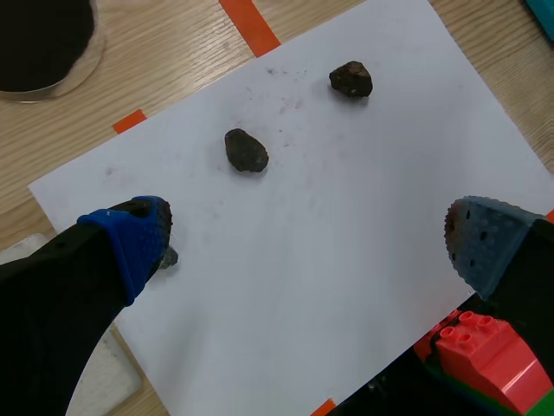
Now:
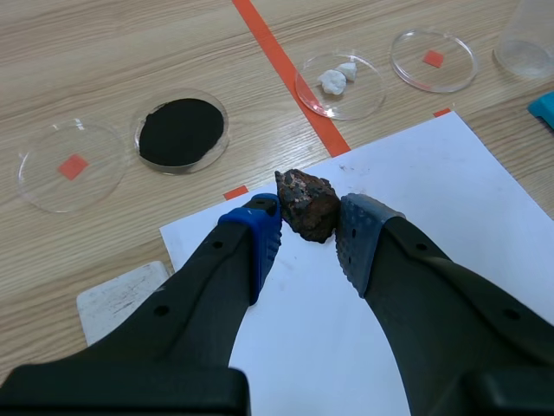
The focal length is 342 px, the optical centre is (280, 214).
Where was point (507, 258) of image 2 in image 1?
[464, 172]
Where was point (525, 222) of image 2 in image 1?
[485, 126]
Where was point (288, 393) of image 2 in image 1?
[231, 360]
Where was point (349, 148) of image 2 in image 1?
[278, 42]
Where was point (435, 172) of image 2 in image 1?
[388, 69]
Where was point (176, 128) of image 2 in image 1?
[15, 24]
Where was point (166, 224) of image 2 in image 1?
[37, 178]
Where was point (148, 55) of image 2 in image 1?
out of view
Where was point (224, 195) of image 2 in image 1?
[114, 127]
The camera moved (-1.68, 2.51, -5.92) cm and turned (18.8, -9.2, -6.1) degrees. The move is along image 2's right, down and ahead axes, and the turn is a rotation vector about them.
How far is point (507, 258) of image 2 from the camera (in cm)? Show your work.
In image 1: (464, 172)
Lens distortion: small
With the camera's turn undone = (464, 172) rotated by (-18.8, 9.2, 6.1) degrees = (546, 313)
Disparity in y = 313 − 258 = 55 px
Pixels from centre = 313 − 214 = 99 px
Depth = (focal length × move down − pixels from centre × move ahead) / disparity = (342 × 2.51 − 99 × (-5.92)) / 55 = (858.42 − (-586.08)) / 55 = 1444.5 / 55 = 26.3 cm
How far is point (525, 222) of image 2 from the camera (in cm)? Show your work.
In image 1: (485, 126)
Lens distortion: small
With the camera's turn undone = (485, 126) rotated by (-18.8, 9.2, 6.1) degrees = (566, 264)
Disparity in y = 264 − 222 = 42 px
Pixels from centre = 264 − 214 = 50 px
Depth = (focal length × move down − pixels from centre × move ahead) / disparity = (342 × 2.51 − 50 × (-5.92)) / 42 = (858.42 − (-296)) / 42 = 1154.42 / 42 = 27.5 cm
